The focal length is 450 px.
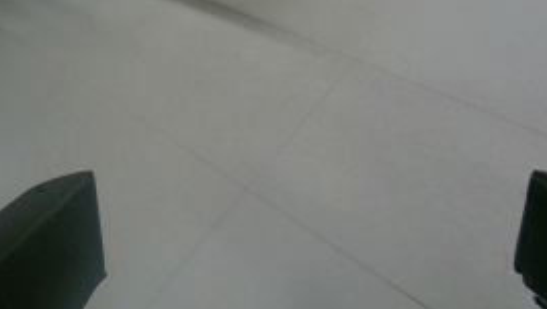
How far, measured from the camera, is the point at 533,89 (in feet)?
0.678

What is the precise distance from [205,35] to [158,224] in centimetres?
12.4

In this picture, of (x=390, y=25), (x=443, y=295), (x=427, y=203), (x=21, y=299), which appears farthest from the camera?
(x=390, y=25)

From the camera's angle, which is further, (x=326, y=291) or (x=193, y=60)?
(x=193, y=60)

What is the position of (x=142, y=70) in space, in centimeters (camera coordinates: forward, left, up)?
(26.9, 7.9, 5.1)

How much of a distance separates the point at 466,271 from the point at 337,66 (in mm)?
121

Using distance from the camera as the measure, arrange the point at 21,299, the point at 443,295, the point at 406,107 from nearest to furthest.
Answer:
the point at 21,299 → the point at 443,295 → the point at 406,107

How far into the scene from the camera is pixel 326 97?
0.750ft

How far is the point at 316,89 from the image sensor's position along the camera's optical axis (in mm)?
233

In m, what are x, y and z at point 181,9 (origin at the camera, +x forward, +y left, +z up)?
(0.292, 0.060, 0.095)

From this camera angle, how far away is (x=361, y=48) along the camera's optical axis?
0.792ft

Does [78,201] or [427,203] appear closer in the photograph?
[78,201]

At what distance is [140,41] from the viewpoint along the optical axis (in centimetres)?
28.3

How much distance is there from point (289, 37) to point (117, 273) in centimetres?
15.6

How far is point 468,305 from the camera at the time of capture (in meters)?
0.163

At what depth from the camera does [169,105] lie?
249mm

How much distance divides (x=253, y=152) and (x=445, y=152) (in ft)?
0.292

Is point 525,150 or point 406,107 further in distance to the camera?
point 406,107

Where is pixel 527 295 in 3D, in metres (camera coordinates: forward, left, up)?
(0.161, -0.092, -0.051)

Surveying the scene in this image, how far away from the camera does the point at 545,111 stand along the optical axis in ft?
0.654

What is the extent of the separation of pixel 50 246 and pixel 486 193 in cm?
16.9

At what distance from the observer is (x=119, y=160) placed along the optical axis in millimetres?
235

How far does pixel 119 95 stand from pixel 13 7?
0.501 feet
